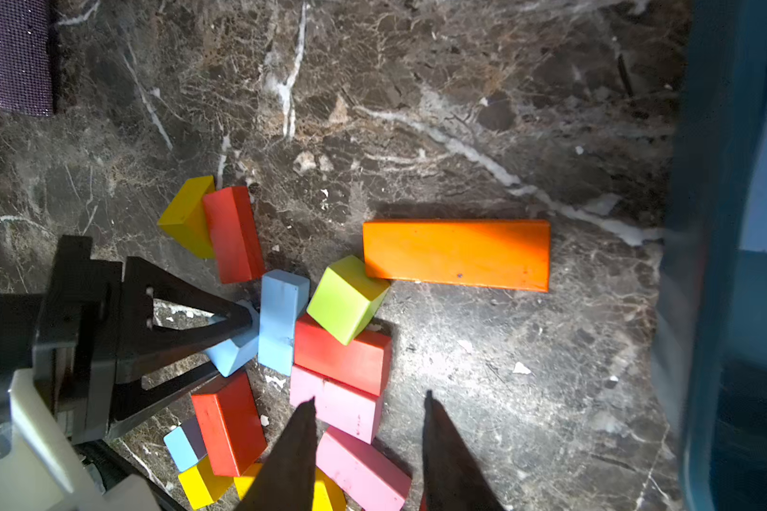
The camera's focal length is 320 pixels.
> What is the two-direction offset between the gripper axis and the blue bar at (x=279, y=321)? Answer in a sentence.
In gripper coordinates, pointing the fingers straight at the blue bar at (x=279, y=321) calls for a shift of 5.6 cm to the left and 5.2 cm down.
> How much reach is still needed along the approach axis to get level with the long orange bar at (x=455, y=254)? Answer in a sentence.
For the fingertips to be even with the long orange bar at (x=455, y=254), the arm must advance 7.3 cm.
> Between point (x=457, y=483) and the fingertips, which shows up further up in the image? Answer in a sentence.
The fingertips are further up in the image.
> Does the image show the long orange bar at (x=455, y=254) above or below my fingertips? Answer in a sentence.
In the image, the long orange bar at (x=455, y=254) is above the fingertips.
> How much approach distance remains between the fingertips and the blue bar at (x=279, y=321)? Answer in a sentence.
The along-axis distance from the fingertips to the blue bar at (x=279, y=321) works out to 9.9 cm.
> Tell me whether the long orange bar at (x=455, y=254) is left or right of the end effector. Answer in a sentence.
Relative to the end effector, the long orange bar at (x=455, y=254) falls on the right.
